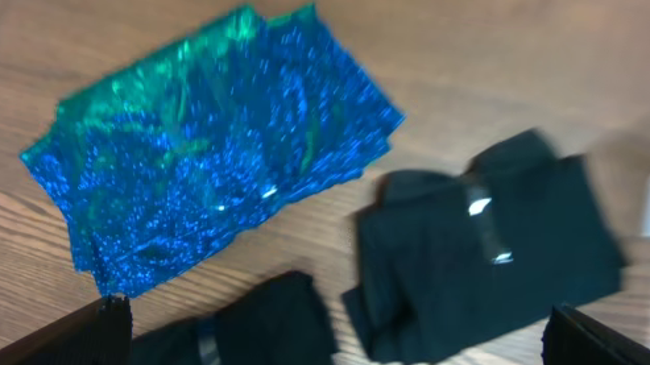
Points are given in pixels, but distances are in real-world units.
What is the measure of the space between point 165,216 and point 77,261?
0.267 ft

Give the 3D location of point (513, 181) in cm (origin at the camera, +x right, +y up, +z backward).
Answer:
(14.8, 0.1, -33.1)

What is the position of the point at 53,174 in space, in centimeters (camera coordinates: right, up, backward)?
(-22.8, 0.7, -36.2)

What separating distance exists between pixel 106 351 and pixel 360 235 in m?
0.253

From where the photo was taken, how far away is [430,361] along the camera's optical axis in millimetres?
320

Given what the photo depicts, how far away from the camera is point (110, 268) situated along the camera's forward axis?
1.134ft

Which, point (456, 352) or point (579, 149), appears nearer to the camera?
point (456, 352)

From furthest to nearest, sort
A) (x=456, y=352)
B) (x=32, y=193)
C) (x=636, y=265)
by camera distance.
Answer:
(x=32, y=193), (x=636, y=265), (x=456, y=352)

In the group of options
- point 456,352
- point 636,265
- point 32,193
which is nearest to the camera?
point 456,352

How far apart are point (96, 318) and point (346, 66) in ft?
1.055

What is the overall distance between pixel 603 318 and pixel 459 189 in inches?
6.22

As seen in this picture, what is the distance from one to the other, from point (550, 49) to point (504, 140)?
102 millimetres

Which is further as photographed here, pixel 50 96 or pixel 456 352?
pixel 50 96

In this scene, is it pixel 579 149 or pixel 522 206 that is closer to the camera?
pixel 522 206

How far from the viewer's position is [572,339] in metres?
0.083

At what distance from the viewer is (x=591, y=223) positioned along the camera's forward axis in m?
0.323

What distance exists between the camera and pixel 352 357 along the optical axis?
342 mm

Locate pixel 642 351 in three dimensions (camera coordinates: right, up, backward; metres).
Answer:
(0.053, -0.028, -0.070)

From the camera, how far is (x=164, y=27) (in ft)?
1.322

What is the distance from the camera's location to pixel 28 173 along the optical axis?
1.254 ft

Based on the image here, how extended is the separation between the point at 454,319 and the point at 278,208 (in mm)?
160

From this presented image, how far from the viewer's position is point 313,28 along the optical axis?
0.378m

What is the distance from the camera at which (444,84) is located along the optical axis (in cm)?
38.0
